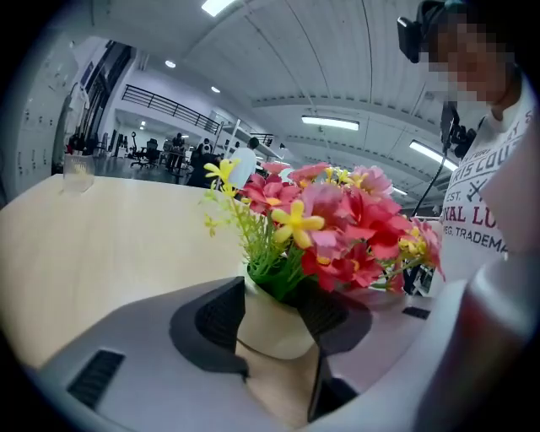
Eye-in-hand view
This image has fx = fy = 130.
Report the point-to-point distance between the spot at (348, 106) and the spot at (263, 99). Report lengths in meters. -> around 2.03 m
Quick check: how far is the spot at (361, 140) from the spot at (375, 148)? Report lengths in meters. -> around 0.51 m
Work out how much farther the spot at (263, 99) lies from the camera than the spot at (375, 126) does. Report lengths in meters. -> around 0.62 m
Which is nearer in depth, the spot at (348, 106) or the spot at (361, 140)? -> the spot at (348, 106)
